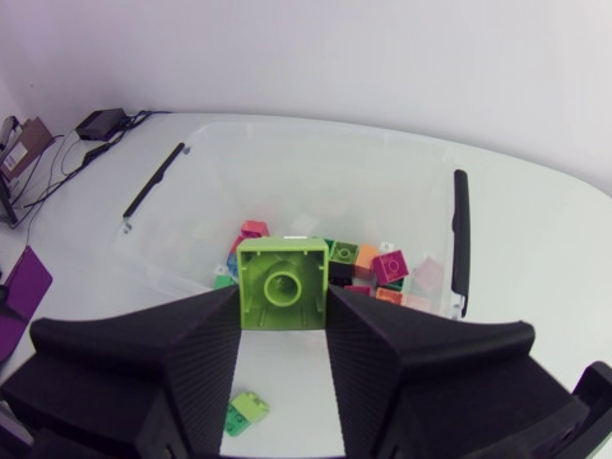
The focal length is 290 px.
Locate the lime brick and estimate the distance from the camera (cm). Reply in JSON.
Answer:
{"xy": [282, 283], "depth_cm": 10.5}

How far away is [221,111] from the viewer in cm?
68.5

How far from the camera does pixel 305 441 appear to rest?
0.826 feet

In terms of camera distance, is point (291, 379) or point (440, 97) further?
point (440, 97)

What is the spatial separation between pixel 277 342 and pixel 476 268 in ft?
0.896

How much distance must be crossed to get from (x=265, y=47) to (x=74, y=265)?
0.593 metres

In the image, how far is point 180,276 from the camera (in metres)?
0.403

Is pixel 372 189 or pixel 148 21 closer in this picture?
pixel 372 189

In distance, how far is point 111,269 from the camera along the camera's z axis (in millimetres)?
429

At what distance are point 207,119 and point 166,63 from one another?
198 mm

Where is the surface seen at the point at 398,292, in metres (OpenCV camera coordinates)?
(0.105, 0.072, 0.313)

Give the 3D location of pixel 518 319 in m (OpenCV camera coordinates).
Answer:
(0.272, 0.117, 0.284)

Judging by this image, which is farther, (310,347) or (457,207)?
(310,347)

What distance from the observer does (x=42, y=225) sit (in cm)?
56.0

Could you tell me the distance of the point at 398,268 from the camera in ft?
1.024

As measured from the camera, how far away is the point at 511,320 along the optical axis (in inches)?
11.27

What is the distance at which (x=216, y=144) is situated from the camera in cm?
31.5

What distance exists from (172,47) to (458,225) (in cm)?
71.7
